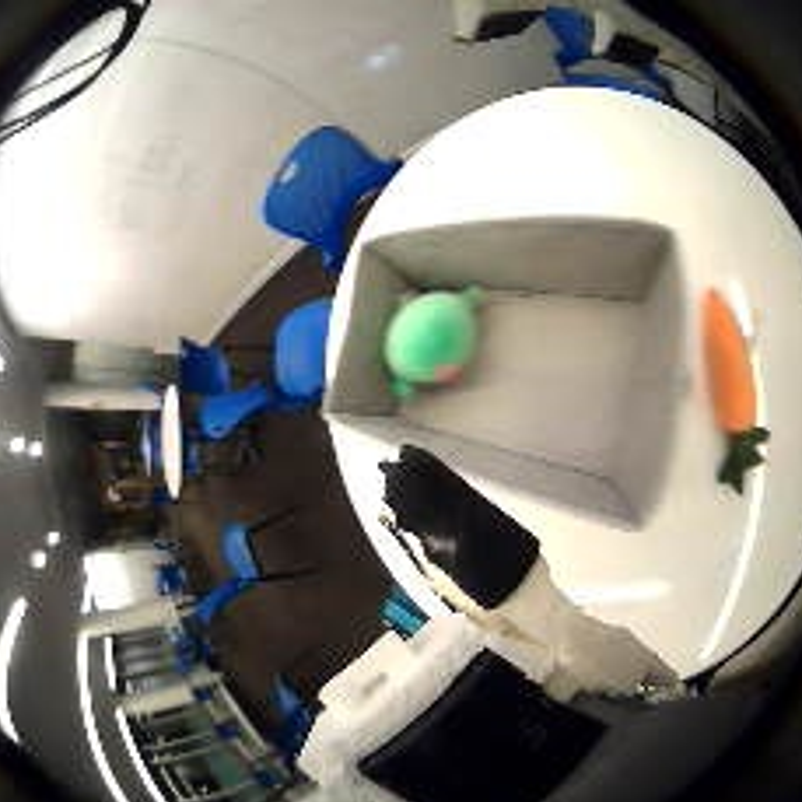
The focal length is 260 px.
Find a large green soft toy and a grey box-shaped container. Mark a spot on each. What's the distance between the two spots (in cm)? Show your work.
Large green soft toy: at (432, 334), depth ≈ 29.9 cm
Grey box-shaped container: at (558, 411), depth ≈ 28.4 cm
Gap in the image plane ≈ 18.2 cm
Depth gap = 29.9 - 28.4 = 1.5 cm
Straight-line distance = sqrt(gap in the image plane^2 + depth gap^2) = sqrt(18.2^2 + 1.5^2) = 18.3 cm
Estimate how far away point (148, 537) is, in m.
4.744
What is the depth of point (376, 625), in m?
1.517
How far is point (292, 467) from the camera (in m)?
2.150
